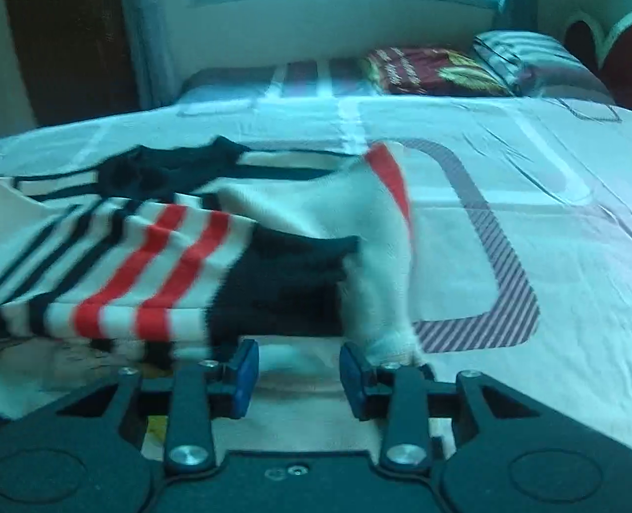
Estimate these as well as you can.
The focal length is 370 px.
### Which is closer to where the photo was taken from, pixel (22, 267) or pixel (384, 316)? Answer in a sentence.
Pixel (384, 316) is closer to the camera.

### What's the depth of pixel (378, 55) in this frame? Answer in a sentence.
The depth is 1.37 m.

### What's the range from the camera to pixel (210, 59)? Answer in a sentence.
It's 1.65 m away.

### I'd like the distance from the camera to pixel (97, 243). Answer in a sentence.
The camera is 0.23 m from pixel (97, 243).

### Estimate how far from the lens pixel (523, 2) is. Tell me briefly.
1.35 m, roughly.

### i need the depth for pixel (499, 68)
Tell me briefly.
About 1.27 m from the camera.

